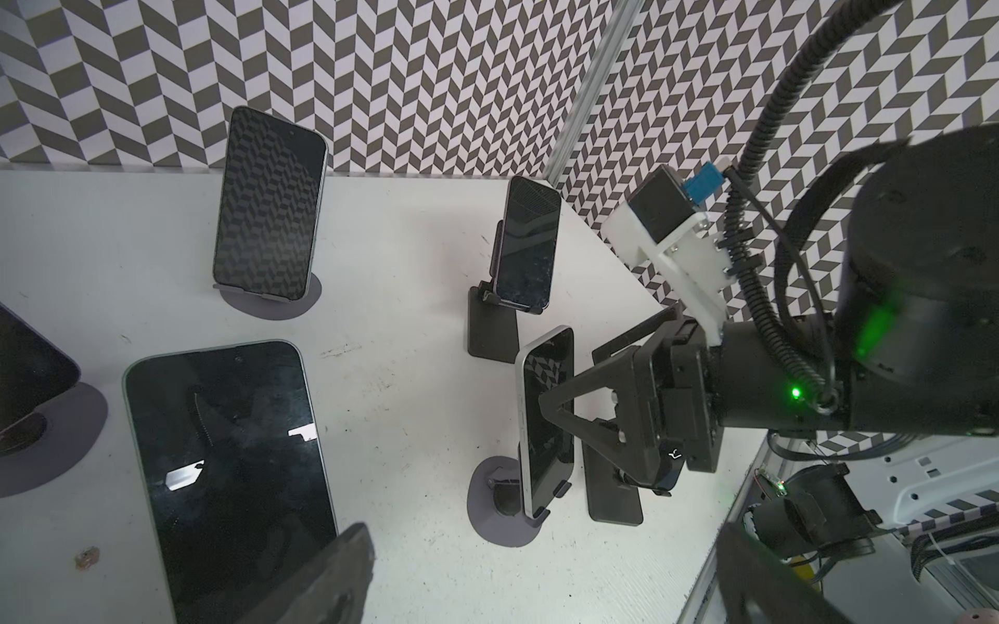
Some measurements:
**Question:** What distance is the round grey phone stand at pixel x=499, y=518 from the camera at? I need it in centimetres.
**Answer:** 34.8 cm.

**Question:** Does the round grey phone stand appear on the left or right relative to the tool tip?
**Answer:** Left.

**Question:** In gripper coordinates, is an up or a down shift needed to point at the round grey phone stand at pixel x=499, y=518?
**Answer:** Down.

